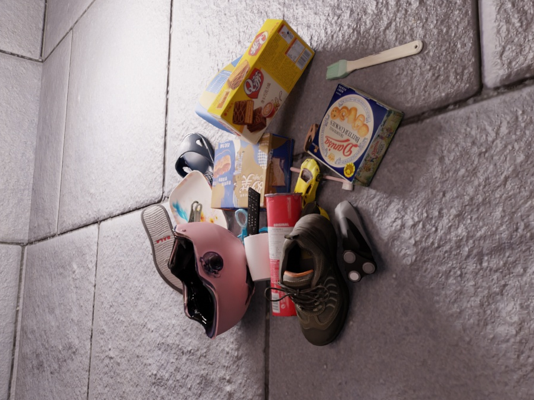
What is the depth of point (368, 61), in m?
0.970
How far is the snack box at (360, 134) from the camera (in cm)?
96.9
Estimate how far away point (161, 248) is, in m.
1.382
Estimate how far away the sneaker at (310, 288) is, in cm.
91.2
